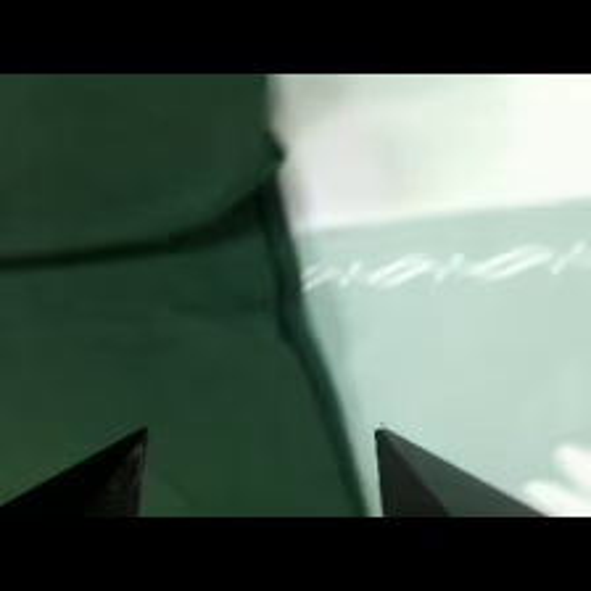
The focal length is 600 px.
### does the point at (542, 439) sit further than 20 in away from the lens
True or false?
False.

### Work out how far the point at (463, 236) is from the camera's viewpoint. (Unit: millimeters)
Looks like 199 mm.

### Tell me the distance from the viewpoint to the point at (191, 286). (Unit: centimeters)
Close to 25.9 cm.

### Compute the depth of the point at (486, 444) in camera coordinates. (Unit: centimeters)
It's 22.8 cm away.

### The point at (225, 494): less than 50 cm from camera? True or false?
True.

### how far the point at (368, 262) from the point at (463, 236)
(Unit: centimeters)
I get 3.5 cm.

